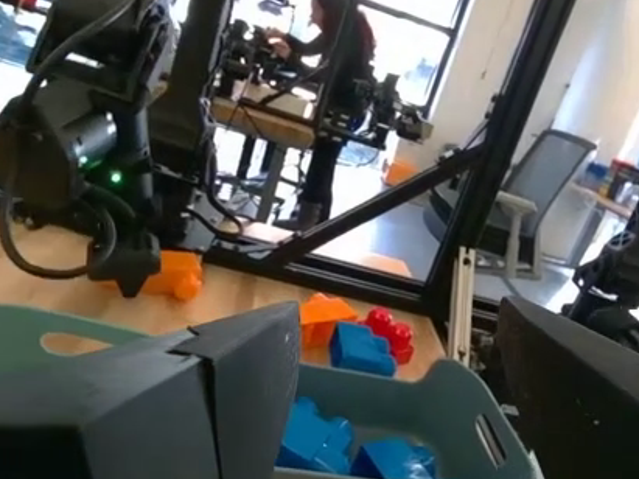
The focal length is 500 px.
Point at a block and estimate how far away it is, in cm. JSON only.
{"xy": [176, 272], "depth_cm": 52.3}
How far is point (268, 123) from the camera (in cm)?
199.9
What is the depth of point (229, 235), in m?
0.66
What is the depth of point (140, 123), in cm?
41.2
